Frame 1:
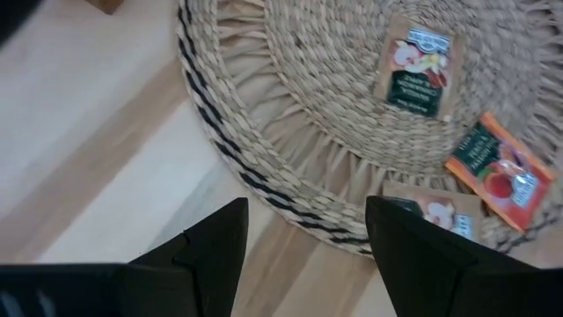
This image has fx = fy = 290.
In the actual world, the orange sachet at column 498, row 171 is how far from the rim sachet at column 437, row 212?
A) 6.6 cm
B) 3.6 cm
A)
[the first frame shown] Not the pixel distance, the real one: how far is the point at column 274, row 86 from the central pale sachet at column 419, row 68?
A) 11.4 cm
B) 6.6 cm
A)
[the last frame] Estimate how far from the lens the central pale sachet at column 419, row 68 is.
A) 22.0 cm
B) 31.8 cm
A)
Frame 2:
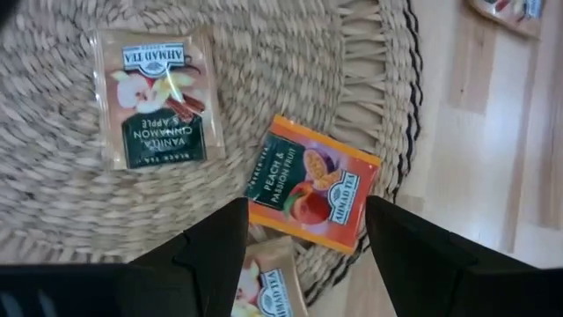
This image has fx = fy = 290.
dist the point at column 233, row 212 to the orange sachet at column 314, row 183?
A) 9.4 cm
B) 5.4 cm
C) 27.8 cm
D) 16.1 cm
A)
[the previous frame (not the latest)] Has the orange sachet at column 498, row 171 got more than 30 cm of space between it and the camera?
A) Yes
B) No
B)
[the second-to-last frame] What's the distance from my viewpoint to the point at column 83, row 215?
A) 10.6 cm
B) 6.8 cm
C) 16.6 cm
C)
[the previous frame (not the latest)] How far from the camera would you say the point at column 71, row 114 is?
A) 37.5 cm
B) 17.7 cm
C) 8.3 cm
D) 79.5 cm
B)
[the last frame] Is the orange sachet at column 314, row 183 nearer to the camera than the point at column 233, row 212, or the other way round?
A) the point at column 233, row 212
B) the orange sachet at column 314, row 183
A)
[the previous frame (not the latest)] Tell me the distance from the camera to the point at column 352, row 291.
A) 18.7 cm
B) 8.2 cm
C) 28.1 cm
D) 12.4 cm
A)
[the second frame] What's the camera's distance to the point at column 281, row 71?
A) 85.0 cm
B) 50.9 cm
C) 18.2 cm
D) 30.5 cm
C)
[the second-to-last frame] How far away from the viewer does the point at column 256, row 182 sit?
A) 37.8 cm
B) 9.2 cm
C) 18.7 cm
C)
